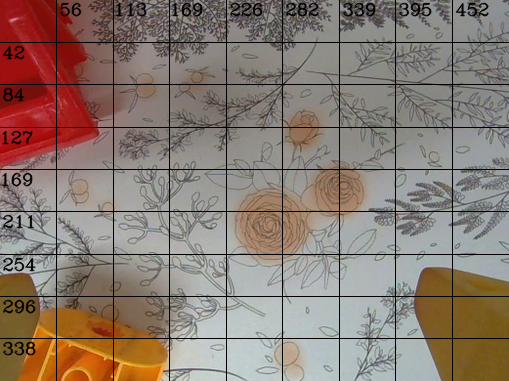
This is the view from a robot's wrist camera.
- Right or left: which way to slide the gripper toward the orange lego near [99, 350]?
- Left.
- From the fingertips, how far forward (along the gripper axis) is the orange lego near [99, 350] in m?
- That'd be 0.038 m.
